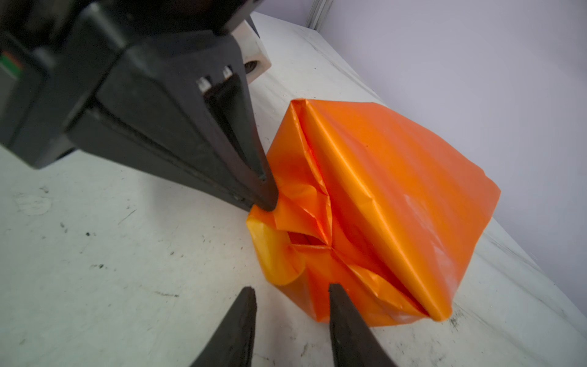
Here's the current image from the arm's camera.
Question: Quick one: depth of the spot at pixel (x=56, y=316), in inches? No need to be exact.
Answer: approximately 4 inches

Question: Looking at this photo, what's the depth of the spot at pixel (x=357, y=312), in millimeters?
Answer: approximately 76 millimeters

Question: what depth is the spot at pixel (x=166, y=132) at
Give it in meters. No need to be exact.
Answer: approximately 0.06 meters

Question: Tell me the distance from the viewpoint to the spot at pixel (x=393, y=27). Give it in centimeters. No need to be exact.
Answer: approximately 46 centimeters

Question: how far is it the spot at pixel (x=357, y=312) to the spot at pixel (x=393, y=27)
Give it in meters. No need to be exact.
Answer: approximately 0.57 meters

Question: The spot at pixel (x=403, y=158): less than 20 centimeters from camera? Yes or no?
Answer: yes

